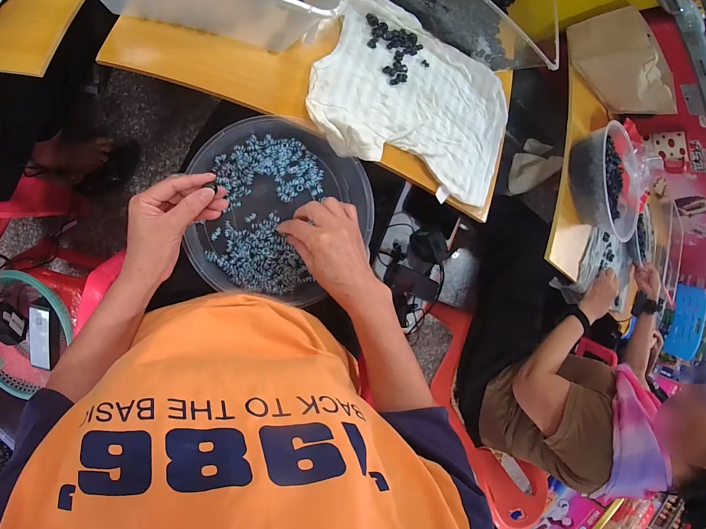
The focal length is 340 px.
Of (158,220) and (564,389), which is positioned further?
(564,389)

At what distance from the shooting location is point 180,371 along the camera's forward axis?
239 mm

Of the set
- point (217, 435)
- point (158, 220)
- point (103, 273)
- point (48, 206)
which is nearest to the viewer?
point (217, 435)

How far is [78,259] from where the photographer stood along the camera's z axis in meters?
0.676

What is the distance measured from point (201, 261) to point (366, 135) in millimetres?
256

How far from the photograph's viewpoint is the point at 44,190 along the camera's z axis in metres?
0.494

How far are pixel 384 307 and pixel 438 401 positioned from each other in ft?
1.769

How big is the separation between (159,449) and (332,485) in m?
0.115

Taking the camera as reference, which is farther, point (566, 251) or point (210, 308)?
point (566, 251)

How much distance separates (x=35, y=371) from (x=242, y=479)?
0.620 m

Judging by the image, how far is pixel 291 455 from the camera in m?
0.203

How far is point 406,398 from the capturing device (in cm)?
40.2

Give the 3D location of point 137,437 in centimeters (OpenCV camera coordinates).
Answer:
(-13.8, 11.8, 17.3)

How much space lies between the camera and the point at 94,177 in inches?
25.48

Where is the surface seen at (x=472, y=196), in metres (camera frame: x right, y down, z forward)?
(0.186, -0.103, 0.498)

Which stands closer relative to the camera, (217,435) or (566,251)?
(217,435)

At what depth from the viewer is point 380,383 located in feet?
1.346

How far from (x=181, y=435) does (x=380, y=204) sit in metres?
0.661

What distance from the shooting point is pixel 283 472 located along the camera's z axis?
186mm

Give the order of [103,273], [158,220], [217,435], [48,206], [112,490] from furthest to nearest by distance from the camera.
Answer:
[48,206] → [103,273] → [158,220] → [217,435] → [112,490]

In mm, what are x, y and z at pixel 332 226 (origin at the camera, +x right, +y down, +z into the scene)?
(-22, -43, 380)

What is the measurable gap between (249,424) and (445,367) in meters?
0.711

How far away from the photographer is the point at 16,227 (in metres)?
0.578
